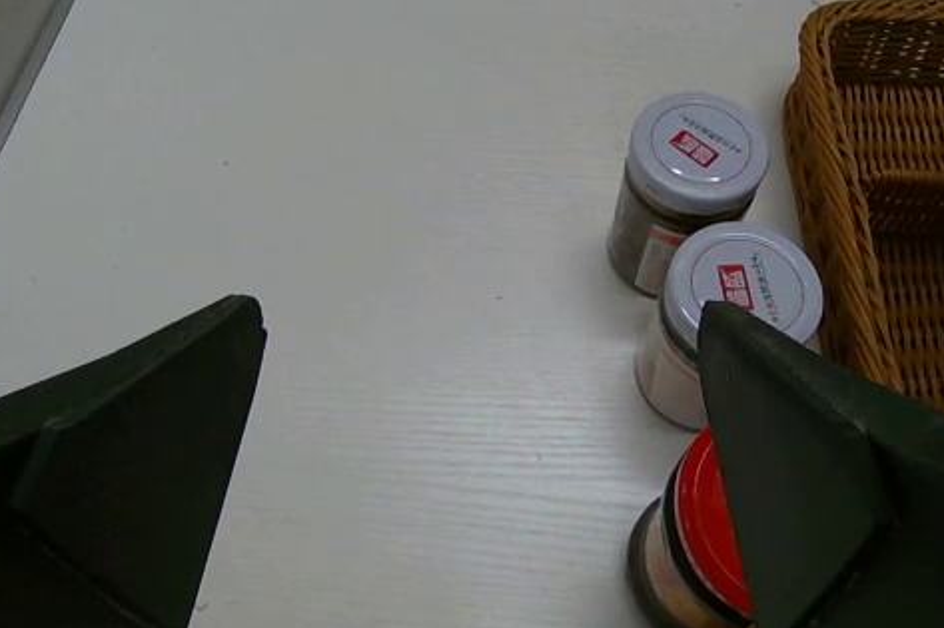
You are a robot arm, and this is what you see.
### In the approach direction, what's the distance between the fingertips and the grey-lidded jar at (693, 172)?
15.1 centimetres.

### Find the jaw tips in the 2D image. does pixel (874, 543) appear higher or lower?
In the 2D image, pixel (874, 543) appears lower than the jaw tips.

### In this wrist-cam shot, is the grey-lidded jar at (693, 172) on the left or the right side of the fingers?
Going by the photo, right.

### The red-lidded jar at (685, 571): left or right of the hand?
Right for the red-lidded jar at (685, 571).

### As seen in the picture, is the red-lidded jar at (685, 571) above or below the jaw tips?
In the picture, the red-lidded jar at (685, 571) is below the jaw tips.

